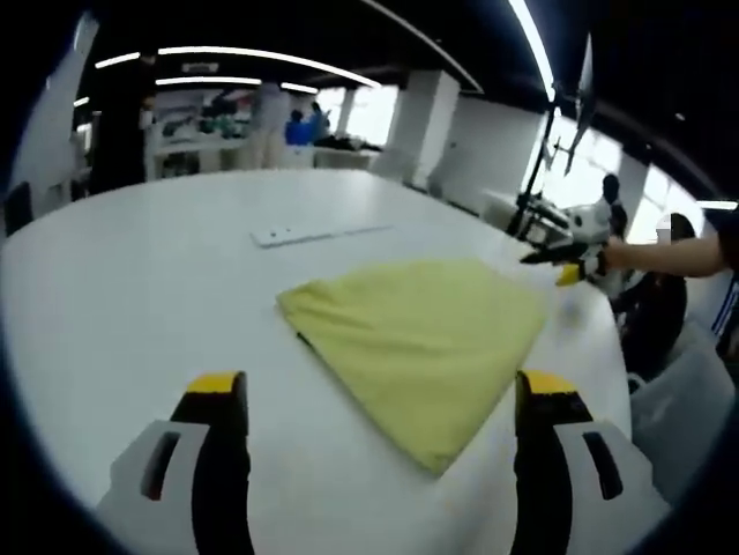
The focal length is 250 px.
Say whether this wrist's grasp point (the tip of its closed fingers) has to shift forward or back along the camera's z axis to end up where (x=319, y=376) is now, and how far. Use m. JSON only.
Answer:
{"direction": "forward", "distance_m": 0.052}

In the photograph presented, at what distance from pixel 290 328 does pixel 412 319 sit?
12.6cm

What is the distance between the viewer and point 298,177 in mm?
768

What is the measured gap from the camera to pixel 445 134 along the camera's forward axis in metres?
3.849

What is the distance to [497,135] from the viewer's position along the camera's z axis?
368.1 centimetres

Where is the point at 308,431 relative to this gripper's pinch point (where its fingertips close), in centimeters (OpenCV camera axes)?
(-4.5, 5.7, 1.0)

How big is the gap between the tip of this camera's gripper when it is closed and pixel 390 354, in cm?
8.4

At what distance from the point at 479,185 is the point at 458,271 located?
14.449 feet

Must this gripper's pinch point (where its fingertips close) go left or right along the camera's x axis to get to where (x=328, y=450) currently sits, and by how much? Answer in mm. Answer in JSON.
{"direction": "left", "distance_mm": 30}

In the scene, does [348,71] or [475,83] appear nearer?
[475,83]

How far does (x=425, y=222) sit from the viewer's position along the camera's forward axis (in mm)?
613

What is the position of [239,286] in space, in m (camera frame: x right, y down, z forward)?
(-0.156, 0.016, 0.241)

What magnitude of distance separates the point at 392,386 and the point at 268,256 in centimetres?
23.5

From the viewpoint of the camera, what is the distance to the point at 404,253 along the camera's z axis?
414 millimetres

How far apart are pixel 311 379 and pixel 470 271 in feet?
1.063

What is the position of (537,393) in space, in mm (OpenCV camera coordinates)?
(67, 52, 78)

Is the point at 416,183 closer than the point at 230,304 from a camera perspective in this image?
No

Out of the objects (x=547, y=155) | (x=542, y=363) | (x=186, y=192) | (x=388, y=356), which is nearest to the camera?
(x=388, y=356)

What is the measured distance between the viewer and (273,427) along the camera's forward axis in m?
0.129

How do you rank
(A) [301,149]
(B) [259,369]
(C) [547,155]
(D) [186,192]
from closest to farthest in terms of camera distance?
(B) [259,369]
(D) [186,192]
(C) [547,155]
(A) [301,149]

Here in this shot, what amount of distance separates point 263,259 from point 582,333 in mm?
528

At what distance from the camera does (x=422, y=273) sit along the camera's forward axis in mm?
355

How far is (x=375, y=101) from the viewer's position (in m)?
4.522

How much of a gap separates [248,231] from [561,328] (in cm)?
53.6

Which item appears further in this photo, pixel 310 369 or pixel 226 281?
pixel 226 281

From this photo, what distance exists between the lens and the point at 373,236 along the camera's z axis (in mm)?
447

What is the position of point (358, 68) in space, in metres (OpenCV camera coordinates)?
(-0.439, -4.258, 3.847)
